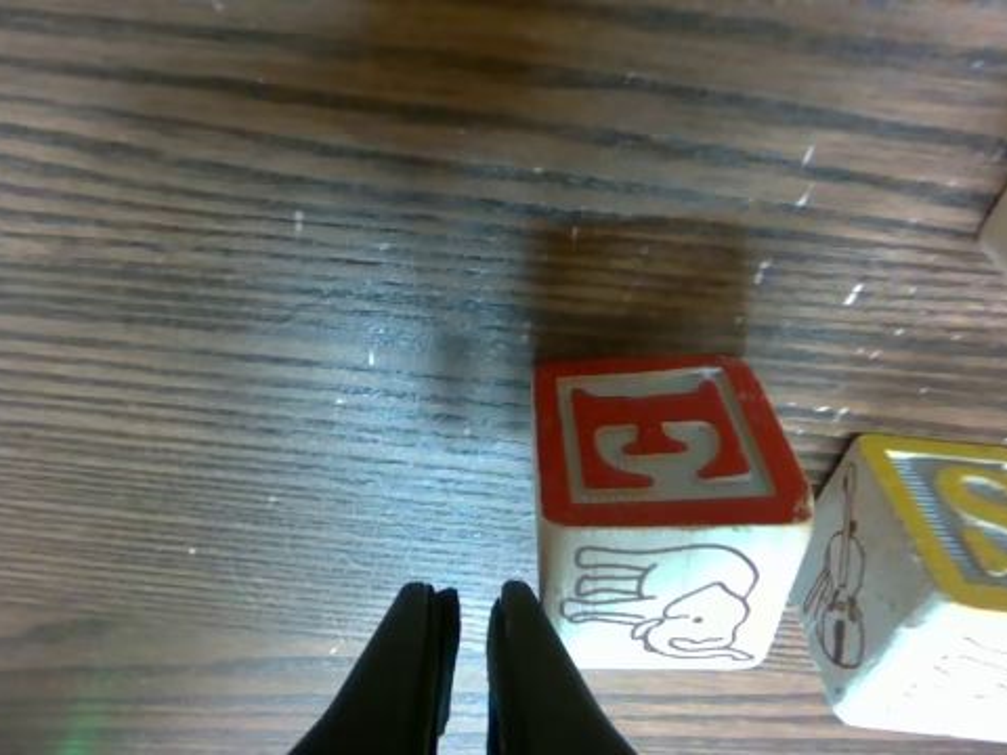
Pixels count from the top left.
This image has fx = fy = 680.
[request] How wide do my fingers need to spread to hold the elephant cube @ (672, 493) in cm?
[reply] ~3.1 centimetres
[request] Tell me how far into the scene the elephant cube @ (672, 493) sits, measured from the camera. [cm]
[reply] ~8.1 centimetres
